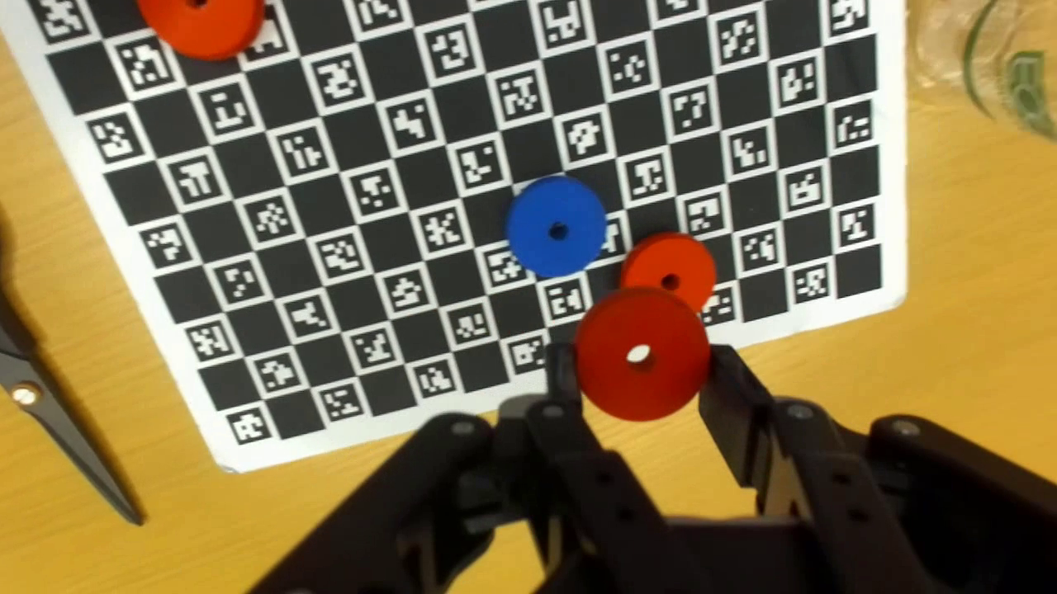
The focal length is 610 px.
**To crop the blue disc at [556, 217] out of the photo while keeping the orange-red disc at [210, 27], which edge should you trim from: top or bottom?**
bottom

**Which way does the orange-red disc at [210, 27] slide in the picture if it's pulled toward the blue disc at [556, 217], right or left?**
right

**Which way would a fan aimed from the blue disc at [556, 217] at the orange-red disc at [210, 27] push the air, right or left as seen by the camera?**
left

